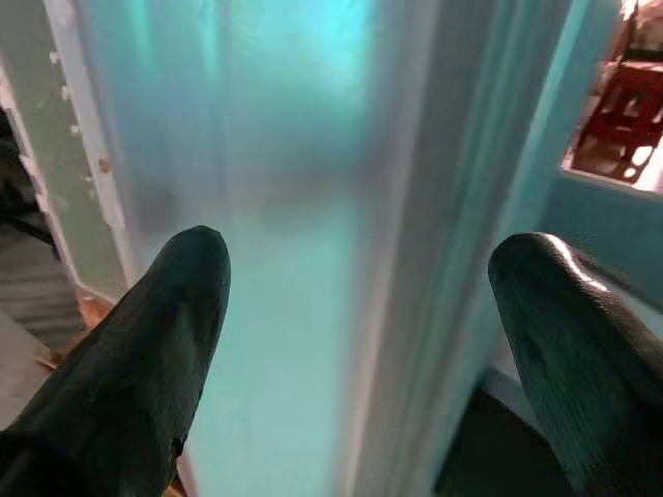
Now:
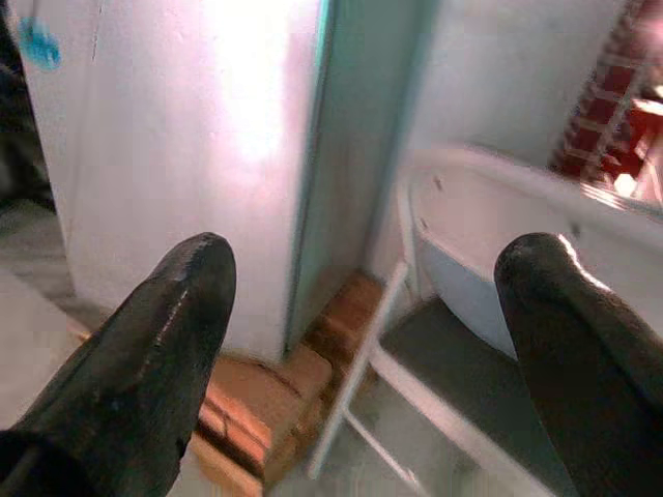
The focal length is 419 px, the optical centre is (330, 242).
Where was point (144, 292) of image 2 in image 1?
on the gripper
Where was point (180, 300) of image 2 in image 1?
on the gripper
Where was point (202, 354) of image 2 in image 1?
on the gripper
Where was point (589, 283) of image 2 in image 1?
on the gripper
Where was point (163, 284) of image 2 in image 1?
on the gripper
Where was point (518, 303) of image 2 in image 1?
on the gripper
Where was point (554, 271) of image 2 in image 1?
on the gripper
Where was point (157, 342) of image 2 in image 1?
on the gripper
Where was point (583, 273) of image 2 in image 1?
on the gripper
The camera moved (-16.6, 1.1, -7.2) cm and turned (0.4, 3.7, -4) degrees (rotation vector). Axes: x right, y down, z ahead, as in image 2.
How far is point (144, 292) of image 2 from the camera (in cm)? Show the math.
Match in image 1: it moves with the camera, so can't triangulate
Estimated depth ≈ 7.2 cm
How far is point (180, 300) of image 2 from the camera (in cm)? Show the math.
Match in image 1: it moves with the camera, so can't triangulate
Estimated depth ≈ 7.1 cm
